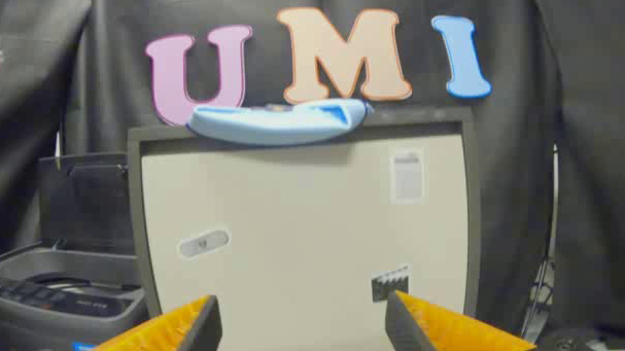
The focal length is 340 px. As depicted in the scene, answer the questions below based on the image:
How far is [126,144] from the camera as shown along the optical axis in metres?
0.782

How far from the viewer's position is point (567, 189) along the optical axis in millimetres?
865

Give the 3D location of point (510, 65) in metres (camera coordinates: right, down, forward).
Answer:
(0.593, -0.368, 0.831)

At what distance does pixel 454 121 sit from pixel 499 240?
727 mm

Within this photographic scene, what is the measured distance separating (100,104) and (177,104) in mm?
231

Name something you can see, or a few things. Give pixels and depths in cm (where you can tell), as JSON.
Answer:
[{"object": "pale upright panel", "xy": [308, 260], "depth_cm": 29.2}, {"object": "washing machine", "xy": [56, 295]}, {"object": "blue cloth", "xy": [278, 121]}]

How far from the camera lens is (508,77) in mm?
834

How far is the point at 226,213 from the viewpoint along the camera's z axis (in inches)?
11.26

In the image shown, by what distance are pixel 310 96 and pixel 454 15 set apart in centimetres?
52.9

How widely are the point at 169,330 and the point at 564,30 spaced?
123.6 cm

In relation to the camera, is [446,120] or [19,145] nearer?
[446,120]

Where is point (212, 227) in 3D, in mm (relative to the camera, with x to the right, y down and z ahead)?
(-87, 54, 284)

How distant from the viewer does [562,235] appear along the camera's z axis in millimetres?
878

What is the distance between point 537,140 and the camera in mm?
858

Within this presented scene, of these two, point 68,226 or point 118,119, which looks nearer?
point 68,226

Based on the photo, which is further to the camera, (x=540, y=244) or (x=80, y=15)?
(x=540, y=244)

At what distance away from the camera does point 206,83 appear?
2.619 ft

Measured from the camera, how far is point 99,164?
57.3 centimetres
